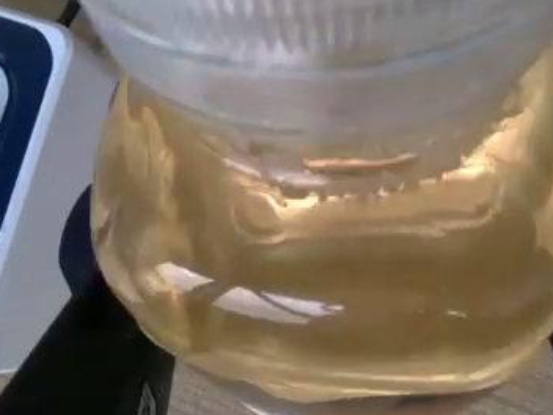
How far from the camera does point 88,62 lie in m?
0.159

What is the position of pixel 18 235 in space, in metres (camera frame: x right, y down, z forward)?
(-0.075, 0.008, 0.156)

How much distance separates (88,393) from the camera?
0.073m

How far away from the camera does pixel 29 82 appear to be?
15.3 centimetres

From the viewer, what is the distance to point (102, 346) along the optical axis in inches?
3.13

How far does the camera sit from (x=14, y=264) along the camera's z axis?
0.519 feet

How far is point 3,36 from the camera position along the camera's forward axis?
155mm

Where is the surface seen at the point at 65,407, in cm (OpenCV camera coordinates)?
(-2.8, 2.7, 7.1)

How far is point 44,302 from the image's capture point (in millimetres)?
178

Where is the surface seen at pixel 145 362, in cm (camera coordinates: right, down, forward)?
(-2.0, 2.4, 8.2)

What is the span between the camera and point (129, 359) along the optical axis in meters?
0.079

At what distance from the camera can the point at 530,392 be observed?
0.605 feet
